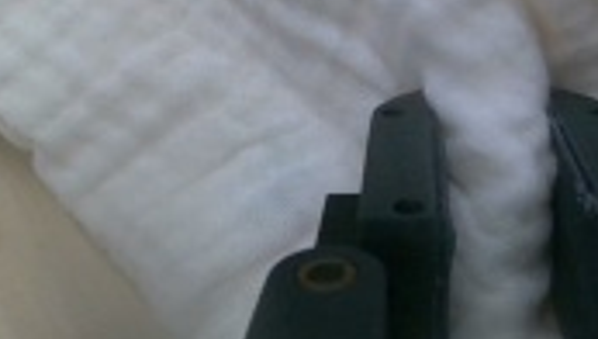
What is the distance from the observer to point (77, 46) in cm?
11.7

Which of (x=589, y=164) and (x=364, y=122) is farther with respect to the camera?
(x=364, y=122)

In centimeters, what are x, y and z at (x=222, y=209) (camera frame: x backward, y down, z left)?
(-10.2, 0.5, 0.9)

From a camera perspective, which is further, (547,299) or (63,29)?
(63,29)

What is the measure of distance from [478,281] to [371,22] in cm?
3.9

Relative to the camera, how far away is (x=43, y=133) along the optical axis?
0.373 ft

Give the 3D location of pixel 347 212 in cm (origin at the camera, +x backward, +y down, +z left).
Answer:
(-8.2, 0.5, -0.5)

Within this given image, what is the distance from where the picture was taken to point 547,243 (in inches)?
3.44

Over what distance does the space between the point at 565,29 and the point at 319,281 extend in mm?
50

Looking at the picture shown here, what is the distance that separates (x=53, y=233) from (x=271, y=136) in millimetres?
40

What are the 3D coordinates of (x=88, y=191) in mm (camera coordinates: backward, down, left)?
(-108, 3, 28)

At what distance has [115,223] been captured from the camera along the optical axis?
0.347 feet

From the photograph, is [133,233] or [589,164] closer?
[589,164]

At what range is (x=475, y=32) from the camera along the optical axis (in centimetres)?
9.5

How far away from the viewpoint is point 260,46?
4.51 inches

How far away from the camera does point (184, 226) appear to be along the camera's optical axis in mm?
102

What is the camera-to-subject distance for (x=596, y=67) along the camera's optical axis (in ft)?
0.310

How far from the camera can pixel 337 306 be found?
65 millimetres

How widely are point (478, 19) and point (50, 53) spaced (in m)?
0.064
